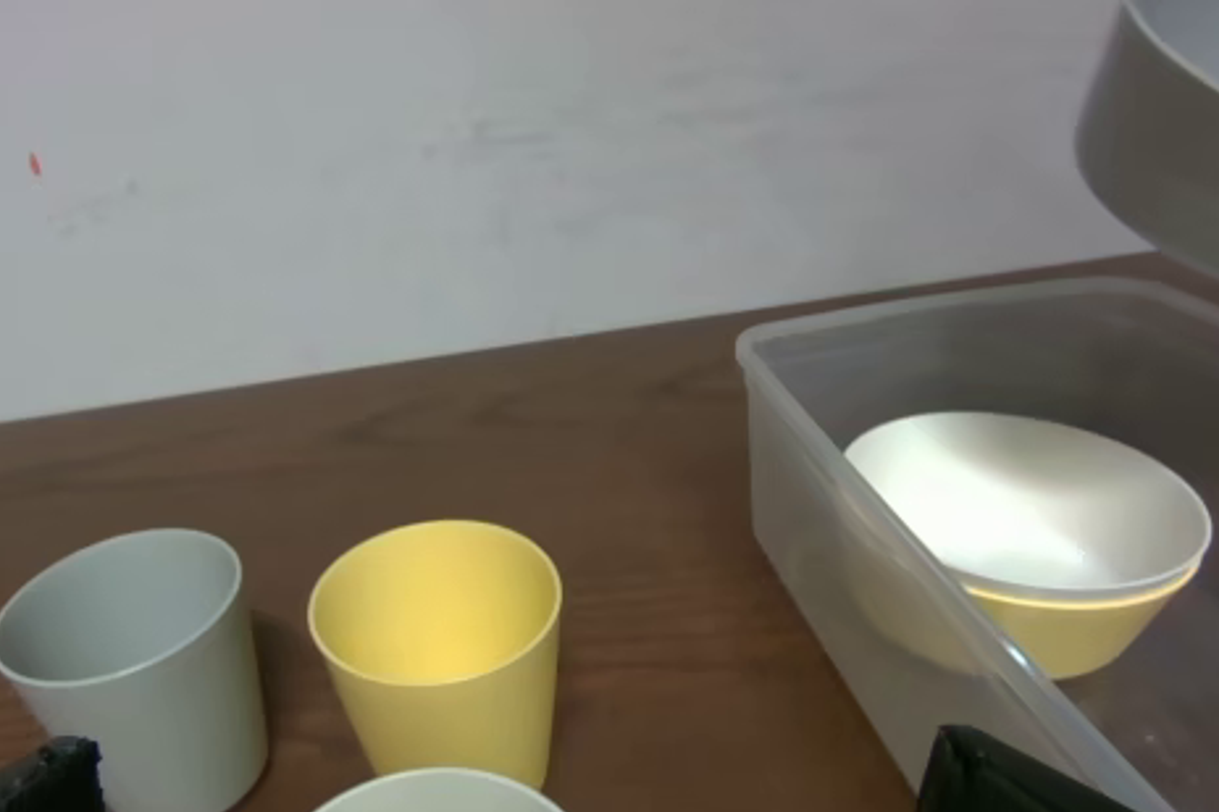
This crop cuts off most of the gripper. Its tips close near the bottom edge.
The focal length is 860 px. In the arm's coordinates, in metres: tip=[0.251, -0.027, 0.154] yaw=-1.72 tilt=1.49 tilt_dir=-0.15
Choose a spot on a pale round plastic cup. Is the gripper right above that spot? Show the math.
Pale round plastic cup: at (116, 645)
Going straight down, the gripper lands: below the picture
Offset right in the picture ≈ -0.145 m
Offset up in the picture ≈ 0.166 m
Picture right, in the arm's axes = (cos(yaw), sin(yaw)) = (cos(-1.72), sin(-1.72)) = (-0.149, -0.989)
Picture up, in the arm's axes = (-sin(yaw), cos(yaw)) = (0.989, -0.149)
Move = offset right × picture right + offset up × picture up = -0.145 × (-0.149, -0.989) + 0.166 × (0.989, -0.149) = (0.186, 0.119) m
Target = tip + move = (0.251, -0.027) + (0.186, 0.119) = (0.437, 0.092) m
Distance to move = √(0.186² + 0.119²) = 0.221 m
Lined up (within 0.02 m)? 0.221 ≥ 0.02, so no
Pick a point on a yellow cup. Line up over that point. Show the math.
Yellow cup: at (432, 608)
Going straight down, the gripper lands: below the picture
Offset right in the picture ≈ -0.032 m
Offset up in the picture ≈ 0.169 m
Picture right, in the arm's axes = (cos(yaw), sin(yaw)) = (cos(-1.72), sin(-1.72)) = (-0.149, -0.989)
Picture up, in the arm's axes = (-sin(yaw), cos(yaw)) = (0.989, -0.149)
Move = offset right × picture right + offset up × picture up = -0.032 × (-0.149, -0.989) + 0.169 × (0.989, -0.149) = (0.172, 0.006) m
Target = tip + move = (0.251, -0.027) + (0.172, 0.006) = (0.423, -0.021) m
Distance to move = √(0.172² + 0.006²) = 0.172 m
Lined up already (within 0.02 m)? 0.172 ≥ 0.02, so no
